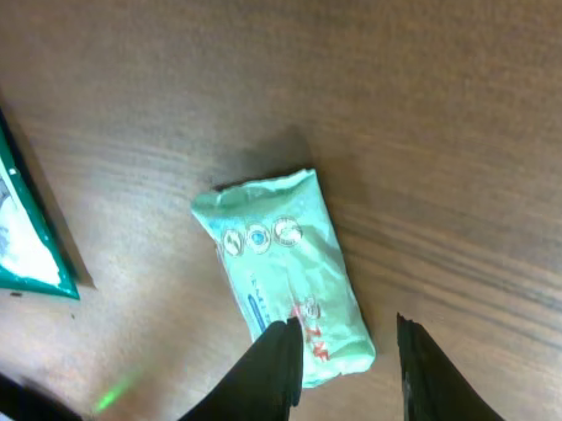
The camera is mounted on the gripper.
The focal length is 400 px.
If we only count the gripper's forward direction, how far is the packet at (12, 260) from the fingertips? Use centimetres.
Answer:
18.8 cm.
how far is the green glove package at (264, 218) away from the gripper tips
Use centimetres.
Answer:
9.6 cm.
To get my fingers lined up with the packet at (12, 260), which way and how far do I move sideways? Use centimetres.
Answer:
Left by 25.9 cm.
